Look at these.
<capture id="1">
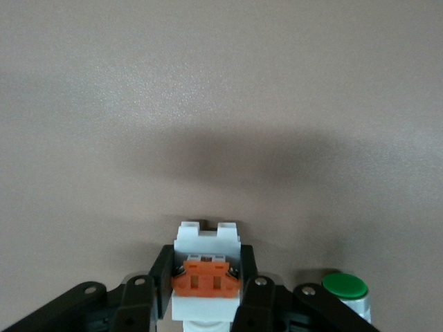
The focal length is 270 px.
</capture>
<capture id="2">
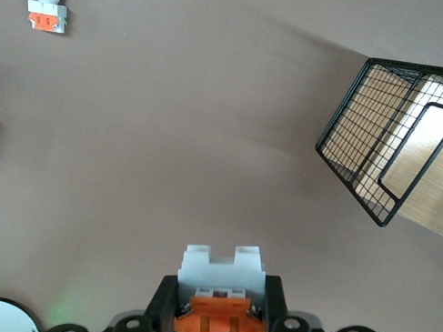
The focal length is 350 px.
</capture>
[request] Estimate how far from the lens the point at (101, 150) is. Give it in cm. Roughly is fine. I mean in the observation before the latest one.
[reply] 16
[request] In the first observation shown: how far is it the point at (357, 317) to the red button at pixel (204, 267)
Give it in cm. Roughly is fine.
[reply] 7
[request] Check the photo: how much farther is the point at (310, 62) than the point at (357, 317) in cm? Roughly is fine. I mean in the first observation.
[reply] 6
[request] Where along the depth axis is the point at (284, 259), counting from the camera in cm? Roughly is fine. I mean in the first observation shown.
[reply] 17
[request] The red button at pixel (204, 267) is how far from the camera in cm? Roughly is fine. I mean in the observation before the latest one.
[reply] 14
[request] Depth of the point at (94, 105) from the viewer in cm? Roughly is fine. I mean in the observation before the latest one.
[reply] 16
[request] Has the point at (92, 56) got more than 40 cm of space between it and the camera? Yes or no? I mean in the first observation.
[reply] No
